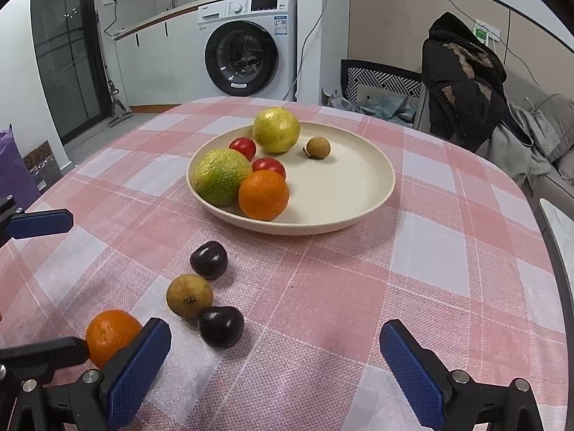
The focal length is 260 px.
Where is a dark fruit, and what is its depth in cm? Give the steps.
Position in the image: (209, 261)
Endpoints: (199, 247), (221, 275)
Size in pixels = √((221 - 199)² + (275 - 247)²) = 36 px
True size ≈ 2.3 cm
Depth = focal length × true size / size in pixels = 260 × 2.3 / 36 = 16.6 cm
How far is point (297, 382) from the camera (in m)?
0.124
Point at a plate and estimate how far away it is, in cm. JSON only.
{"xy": [336, 190], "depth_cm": 23.0}
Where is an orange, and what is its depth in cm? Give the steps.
Position in the image: (264, 190)
Endpoints: (238, 195), (289, 195)
Size in pixels = 289 - 238 = 51 px
True size ≈ 3.8 cm
Depth = focal length × true size / size in pixels = 260 × 3.8 / 51 = 19.4 cm
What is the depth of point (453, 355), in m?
0.123
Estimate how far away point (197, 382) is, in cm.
12.5
